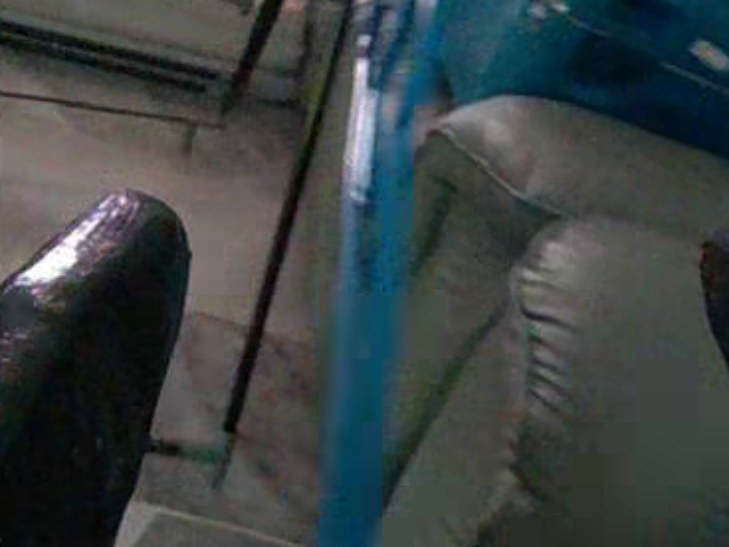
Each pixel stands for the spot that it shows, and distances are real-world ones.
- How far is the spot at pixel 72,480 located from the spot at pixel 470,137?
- The real-world distance between the spot at pixel 72,480 and the spot at pixel 470,137 is approximately 612 mm.
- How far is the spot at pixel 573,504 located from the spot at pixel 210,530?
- The real-world distance between the spot at pixel 573,504 and the spot at pixel 210,530 is approximately 541 mm.
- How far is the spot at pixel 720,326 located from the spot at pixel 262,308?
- The real-world distance between the spot at pixel 720,326 and the spot at pixel 262,308 is approximately 798 mm.
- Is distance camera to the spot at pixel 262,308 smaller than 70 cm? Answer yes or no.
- no
